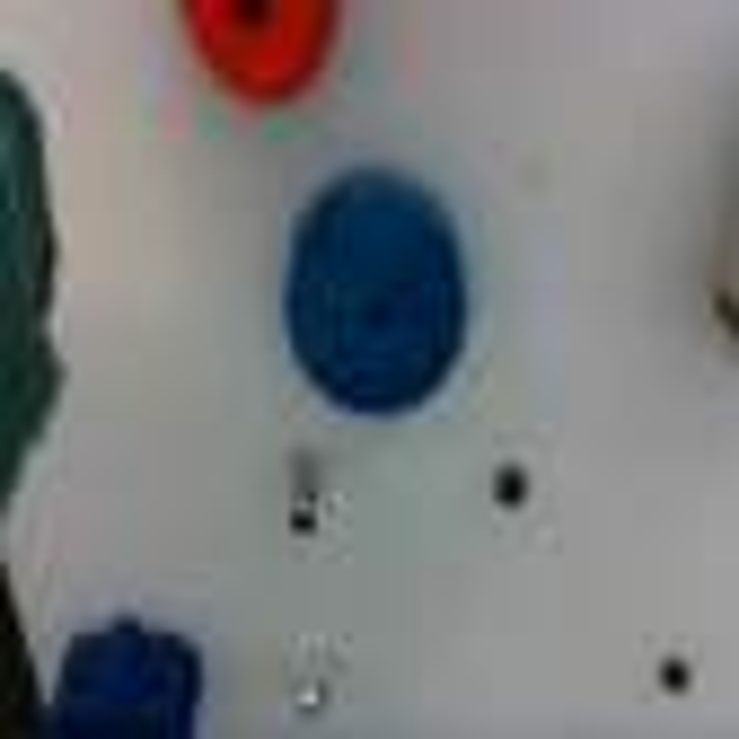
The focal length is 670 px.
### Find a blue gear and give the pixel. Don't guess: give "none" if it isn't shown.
x=382, y=294

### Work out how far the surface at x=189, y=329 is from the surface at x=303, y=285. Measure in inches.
2.8 inches

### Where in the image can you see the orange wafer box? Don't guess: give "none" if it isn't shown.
none

